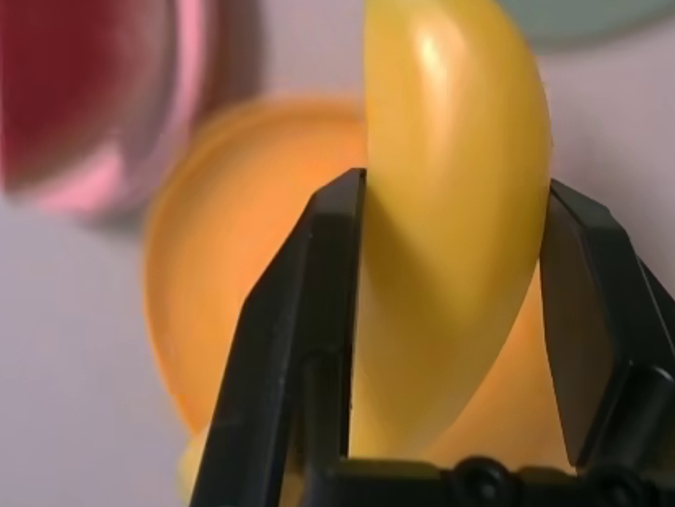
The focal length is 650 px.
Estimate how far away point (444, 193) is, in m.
0.112
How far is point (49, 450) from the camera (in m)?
0.384
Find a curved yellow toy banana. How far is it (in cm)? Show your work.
Position in the image: (457, 119)
Edge pixels: (368, 172), (549, 167)
Span in pixels = √((549 - 368)² + (172 - 167)²) = 181 px
Real span ≈ 3.3 cm
Distance from the camera = focal length × real span / span in pixels = 650 × 3.3 / 181 = 11.9 cm
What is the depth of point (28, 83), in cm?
22.5
